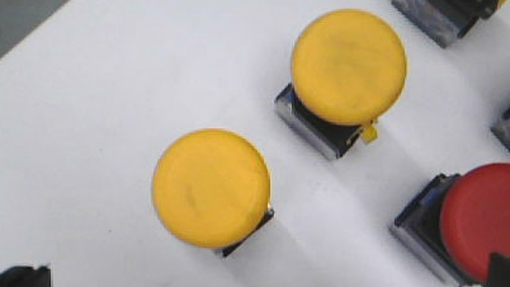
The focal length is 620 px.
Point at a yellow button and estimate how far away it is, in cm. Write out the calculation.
Position in the image: (348, 65)
Endpoints: (349, 10), (349, 125)
Apparent size = 125 - 10 = 115 px
True size ≈ 3.8 cm
Depth = focal length × true size / apparent size = 620 × 3.8 / 115 = 20.5 cm
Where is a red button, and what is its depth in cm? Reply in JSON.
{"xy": [503, 208], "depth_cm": 19.5}
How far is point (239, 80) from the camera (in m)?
0.277
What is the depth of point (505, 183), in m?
0.196
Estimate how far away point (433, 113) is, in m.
0.276
